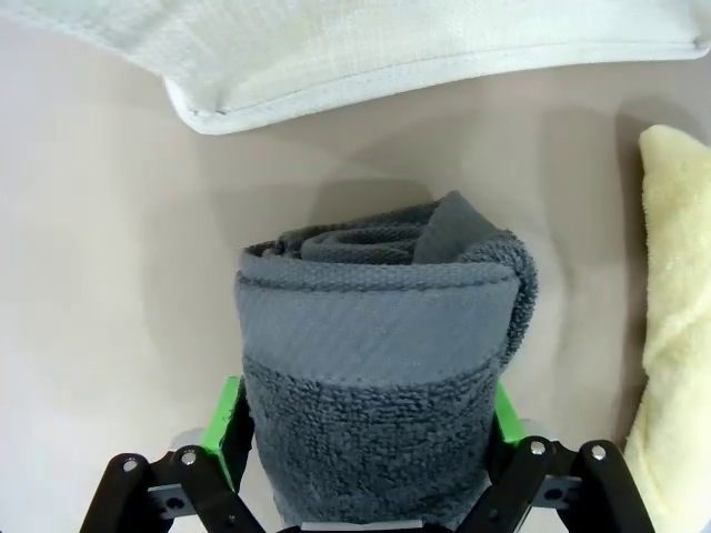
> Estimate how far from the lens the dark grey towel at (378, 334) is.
Approximately 3.2 inches.
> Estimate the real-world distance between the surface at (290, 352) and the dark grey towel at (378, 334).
Approximately 0.8 inches.
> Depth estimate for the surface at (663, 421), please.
Approximately 5.7 inches.
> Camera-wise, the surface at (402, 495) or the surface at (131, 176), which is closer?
The surface at (402, 495).
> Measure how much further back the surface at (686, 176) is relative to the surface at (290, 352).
Approximately 1.3 inches.
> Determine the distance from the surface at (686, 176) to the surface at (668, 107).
Approximately 2.6 inches.
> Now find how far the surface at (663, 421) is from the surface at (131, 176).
Approximately 10.5 inches.
